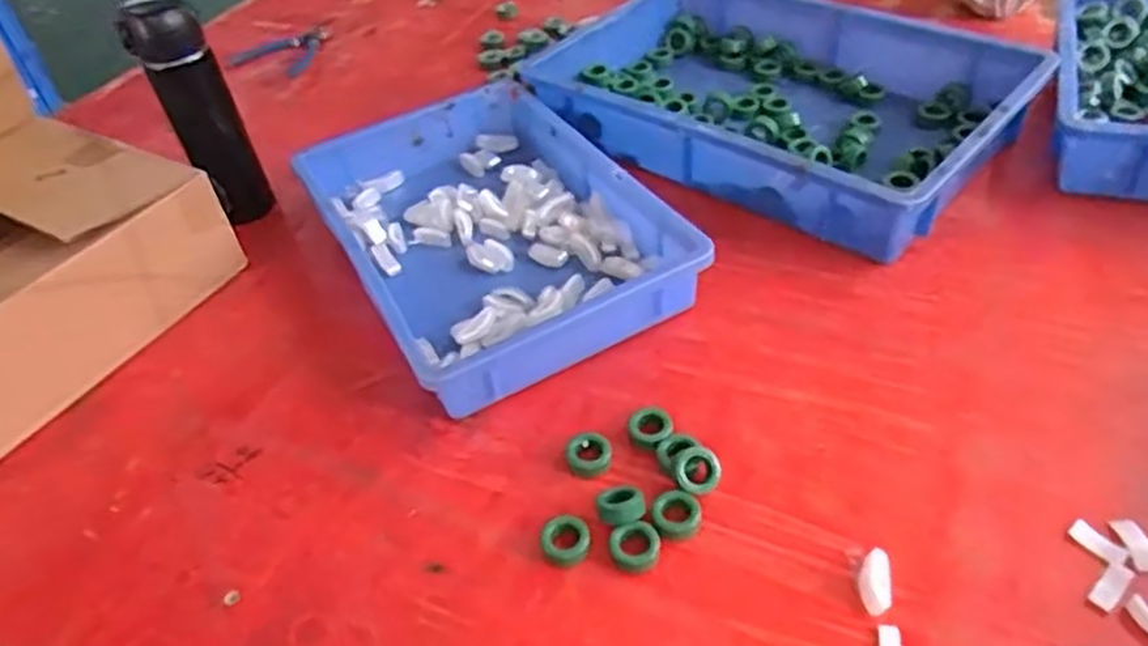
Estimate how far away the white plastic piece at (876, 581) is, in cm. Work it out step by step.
Edges: (872, 548), (876, 616)
Real size across the line of sight ~ 3.9 cm
Size in pixels = sqrt((876 - 872)**2 + (616 - 548)**2) = 68 px
Focal length ~ 820 px
Distance from the camera = focal length * real size / size in pixels = 820 * 3.9 / 68 = 47.0 cm
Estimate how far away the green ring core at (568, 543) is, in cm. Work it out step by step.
Edges: (565, 514), (565, 567)
Real size across the line of sight ~ 3.3 cm
Size in pixels = 567 - 514 = 53 px
Distance from the camera = focal length * real size / size in pixels = 820 * 3.3 / 53 = 51.1 cm
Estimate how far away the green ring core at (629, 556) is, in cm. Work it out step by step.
Edges: (608, 546), (660, 546)
Real size across the line of sight ~ 3.2 cm
Size in pixels = 660 - 608 = 52 px
Distance from the camera = focal length * real size / size in pixels = 820 * 3.2 / 52 = 50.5 cm
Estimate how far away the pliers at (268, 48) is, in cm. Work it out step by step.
Edges: (228, 64), (327, 36)
Real size across the line of sight ~ 13.7 cm
Size in pixels = sqrt((327 - 228)**2 + (64 - 36)**2) = 103 px
Distance from the camera = focal length * real size / size in pixels = 820 * 13.7 / 103 = 109.1 cm
